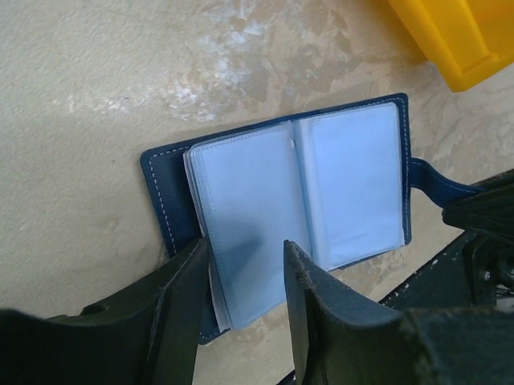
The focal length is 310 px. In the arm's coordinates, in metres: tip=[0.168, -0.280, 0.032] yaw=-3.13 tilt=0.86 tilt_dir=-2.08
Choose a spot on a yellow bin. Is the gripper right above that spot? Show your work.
Yellow bin: at (463, 35)
Where the gripper would land: (237, 242)
Error right in the image ≈ 0.139 m
Error up in the image ≈ 0.116 m
Image right, in the arm's axes = (cos(yaw), sin(yaw)) = (cos(-3.13), sin(-3.13)) = (-1.000, -0.012)
Image up, in the arm's axes = (-sin(yaw), cos(yaw)) = (0.012, -1.000)
Move = error right × image right + error up × image up = 0.139 × (-1.000, -0.012) + 0.116 × (0.012, -1.000) = (-0.138, -0.118) m
Target = tip + move = (0.168, -0.280) + (-0.138, -0.118) = (0.030, -0.398) m
Length of the move = √((-0.138)² + (-0.118)²) = 0.182 m
Lined up (within 0.02 m)? 0.182 ≥ 0.02, so no
